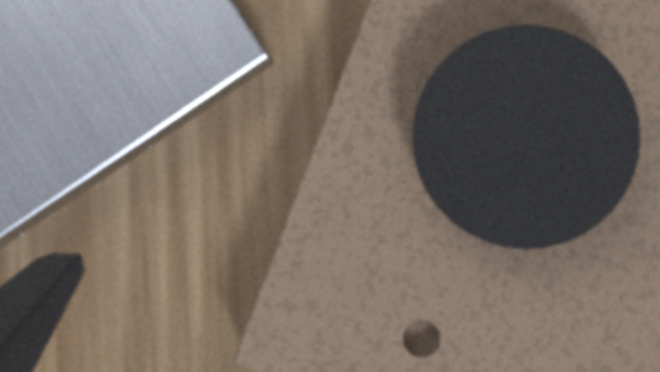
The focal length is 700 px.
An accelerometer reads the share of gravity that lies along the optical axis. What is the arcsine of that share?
Around 83°
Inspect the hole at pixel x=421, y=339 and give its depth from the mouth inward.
Around 3 millimetres
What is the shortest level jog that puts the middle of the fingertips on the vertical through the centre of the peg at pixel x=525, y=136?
Around 29 millimetres
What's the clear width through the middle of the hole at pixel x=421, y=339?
Around 8 millimetres
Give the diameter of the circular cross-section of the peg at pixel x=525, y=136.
Around 45 millimetres
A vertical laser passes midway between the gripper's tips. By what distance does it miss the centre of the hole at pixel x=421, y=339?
Around 19 millimetres
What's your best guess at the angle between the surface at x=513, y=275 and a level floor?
Around 0°
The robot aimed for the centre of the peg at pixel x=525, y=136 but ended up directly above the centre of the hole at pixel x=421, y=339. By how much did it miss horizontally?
Around 47 millimetres
